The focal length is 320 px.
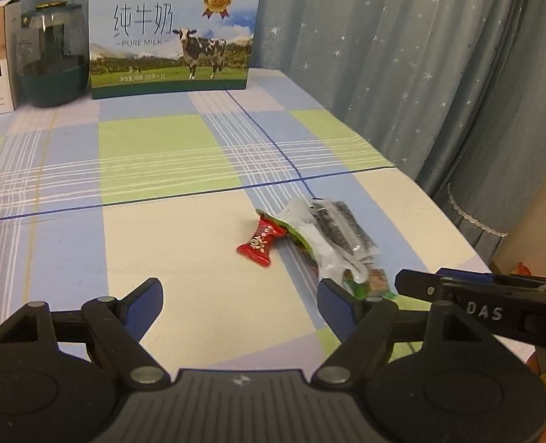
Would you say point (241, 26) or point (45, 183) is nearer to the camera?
point (45, 183)

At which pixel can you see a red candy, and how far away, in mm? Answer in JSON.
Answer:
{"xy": [261, 240], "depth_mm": 272}

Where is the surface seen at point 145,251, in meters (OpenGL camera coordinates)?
(-0.107, -0.026, -0.253)

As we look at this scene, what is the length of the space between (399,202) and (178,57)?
39.9 centimetres

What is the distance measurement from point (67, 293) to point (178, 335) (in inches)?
3.70

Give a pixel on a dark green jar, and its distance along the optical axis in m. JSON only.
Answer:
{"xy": [52, 60], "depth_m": 0.352}

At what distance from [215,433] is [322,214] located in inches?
10.49

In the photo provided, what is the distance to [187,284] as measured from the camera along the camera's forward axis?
0.241 meters

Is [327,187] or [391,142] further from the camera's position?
[391,142]

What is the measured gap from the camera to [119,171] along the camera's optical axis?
317 mm

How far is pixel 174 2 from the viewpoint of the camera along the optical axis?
0.386 meters

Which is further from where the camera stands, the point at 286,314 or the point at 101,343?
the point at 286,314

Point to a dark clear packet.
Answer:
[342,226]

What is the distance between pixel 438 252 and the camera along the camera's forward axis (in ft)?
1.078

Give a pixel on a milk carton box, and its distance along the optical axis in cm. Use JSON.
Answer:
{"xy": [172, 38], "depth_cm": 42.5}

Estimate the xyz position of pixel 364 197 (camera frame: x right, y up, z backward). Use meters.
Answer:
(0.109, 0.027, -0.372)

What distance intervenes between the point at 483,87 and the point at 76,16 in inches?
54.01

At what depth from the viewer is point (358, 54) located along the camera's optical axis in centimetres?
86.8

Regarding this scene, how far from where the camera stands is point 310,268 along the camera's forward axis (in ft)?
0.917

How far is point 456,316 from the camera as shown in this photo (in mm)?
84

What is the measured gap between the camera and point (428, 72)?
923 mm
